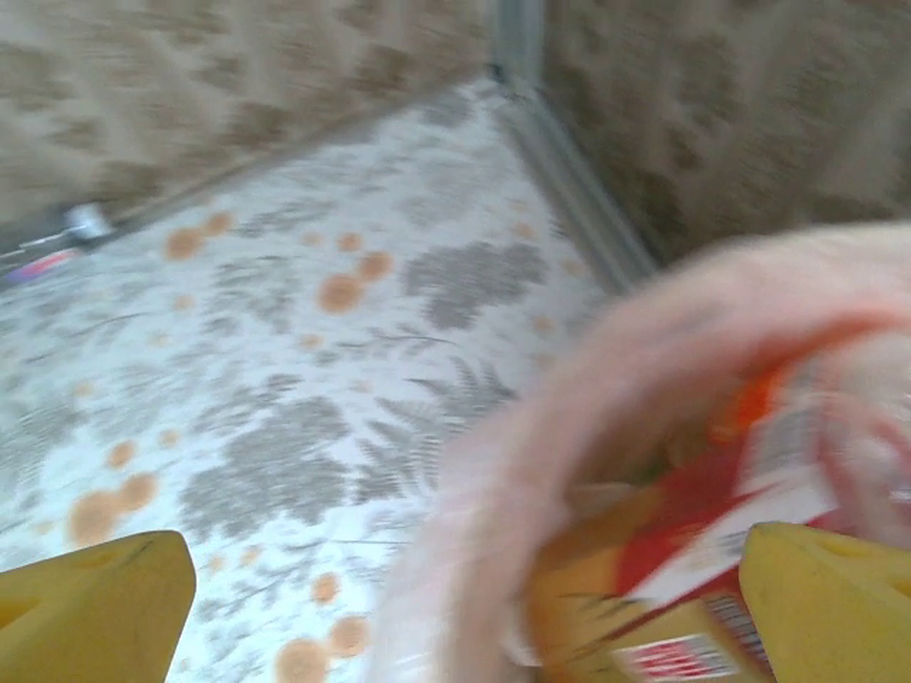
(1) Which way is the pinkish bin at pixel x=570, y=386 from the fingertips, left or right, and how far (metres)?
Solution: About 0.031 m right, I think.
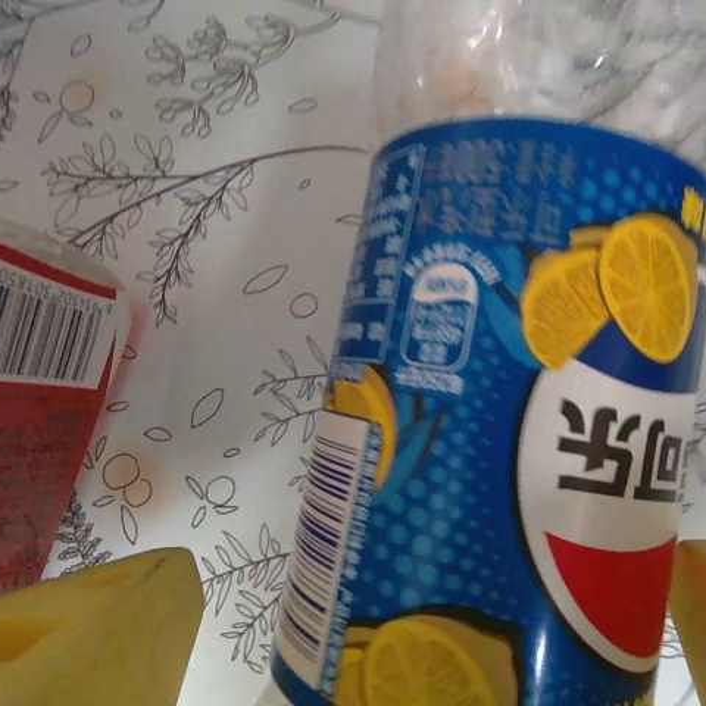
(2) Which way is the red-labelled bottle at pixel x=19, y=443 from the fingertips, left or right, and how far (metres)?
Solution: About 0.074 m left, I think.
